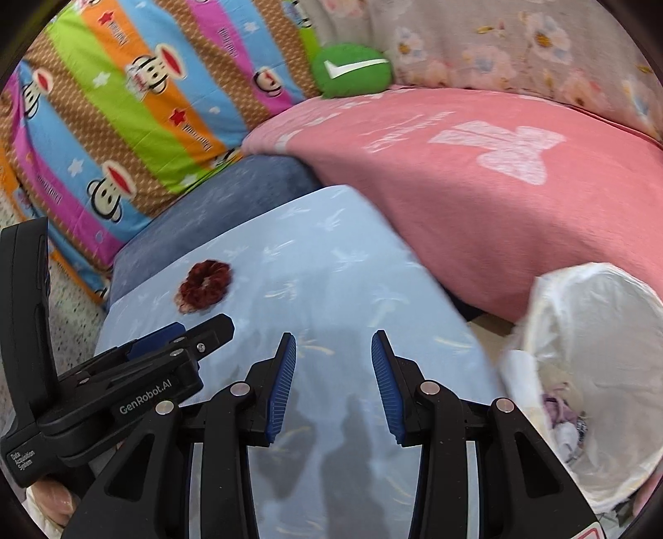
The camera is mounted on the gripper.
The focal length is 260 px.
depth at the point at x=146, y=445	48 mm
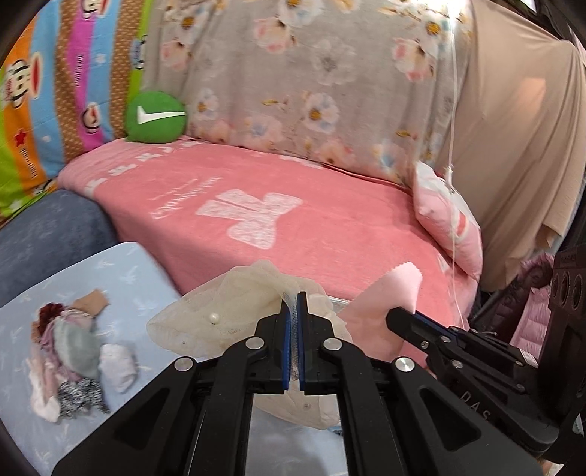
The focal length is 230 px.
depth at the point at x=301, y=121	901 mm
